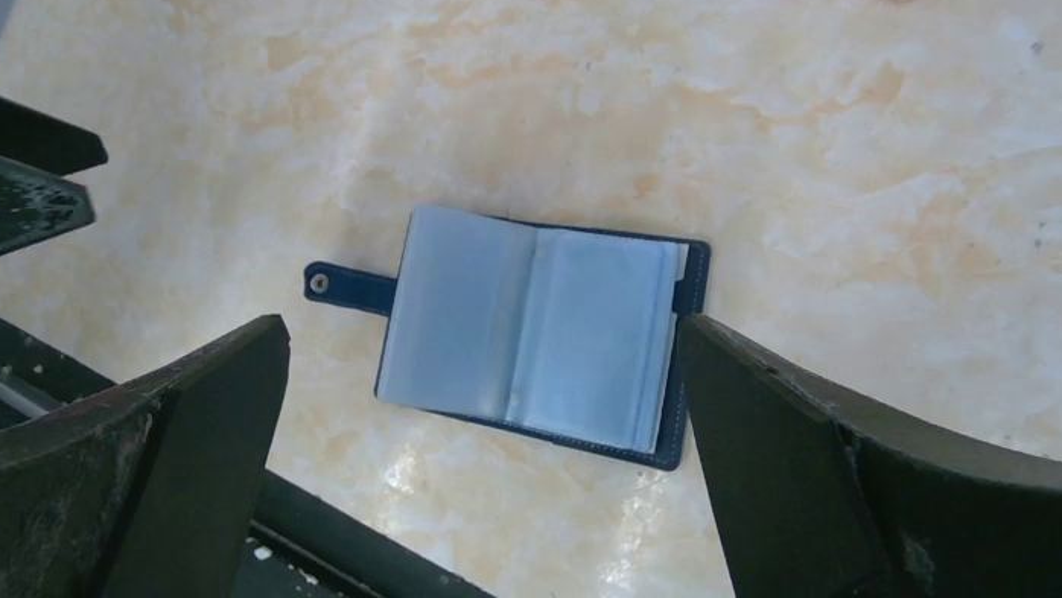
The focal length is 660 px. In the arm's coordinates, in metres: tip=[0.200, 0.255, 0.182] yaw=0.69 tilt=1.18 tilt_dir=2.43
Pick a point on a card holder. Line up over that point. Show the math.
Card holder: at (344, 286)
Where the gripper would land: (627, 374)
Gap right in the picture ≈ -0.145 m
Gap up in the picture ≈ 0.048 m
Picture right, in the arm's axes = (cos(yaw), sin(yaw)) = (cos(0.69), sin(0.69)) = (0.771, 0.637)
Picture up, in the arm's axes = (-sin(yaw), cos(yaw)) = (-0.637, 0.771)
Move = gap right × picture right + gap up × picture up = -0.145 × (0.771, 0.637) + 0.048 × (-0.637, 0.771) = (-0.142, -0.055) m
New position = tip + move = (0.200, 0.255) + (-0.142, -0.055) = (0.058, 0.200) m
Length of the move = √((-0.142)² + (-0.055)²) = 0.152 m
Lined up already (within 0.02 m)? 0.152 ≥ 0.02, so no
